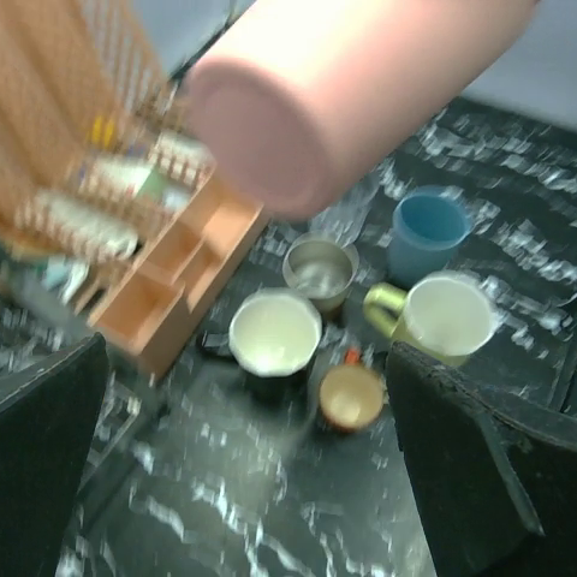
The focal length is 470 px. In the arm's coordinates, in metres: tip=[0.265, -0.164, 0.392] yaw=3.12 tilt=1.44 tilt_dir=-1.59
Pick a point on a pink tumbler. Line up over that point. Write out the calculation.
Pink tumbler: at (313, 89)
Spot straight below the gripper: (262, 513)
Gap right in the image ≈ 0.020 m
Gap up in the image ≈ 0.050 m
Image right, in the arm's axes = (cos(yaw), sin(yaw)) = (cos(3.12), sin(3.12)) = (-1.000, 0.022)
Image up, in the arm's axes = (-sin(yaw), cos(yaw)) = (-0.022, -1.000)
Move = gap right · image right + gap up · image up = 0.020 · (-1.000, 0.022) + 0.050 · (-0.022, -1.000) = (-0.021, -0.050) m
New position = tip + move = (0.265, -0.164) + (-0.021, -0.050) = (0.244, -0.214) m
Length of the move = √((-0.021)² + (-0.050)²) = 0.054 m
Already lined up (within 0.02 m)? 0.054 ≥ 0.02, so no
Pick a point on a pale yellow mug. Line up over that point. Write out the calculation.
Pale yellow mug: at (444, 317)
Spot straight below the gripper: (262, 513)
Gap right in the image ≈ 0.186 m
Gap up in the image ≈ 0.171 m
Image right, in the arm's axes = (cos(yaw), sin(yaw)) = (cos(3.12), sin(3.12)) = (-1.000, 0.022)
Image up, in the arm's axes = (-sin(yaw), cos(yaw)) = (-0.022, -1.000)
Move = gap right · image right + gap up · image up = 0.186 · (-1.000, 0.022) + 0.171 · (-0.022, -1.000) = (-0.190, -0.167) m
New position = tip + move = (0.265, -0.164) + (-0.190, -0.167) = (0.075, -0.331) m
Length of the move = √((-0.190)² + (-0.167)²) = 0.253 m
Already lined up (within 0.02 m)? 0.253 ≥ 0.02, so no
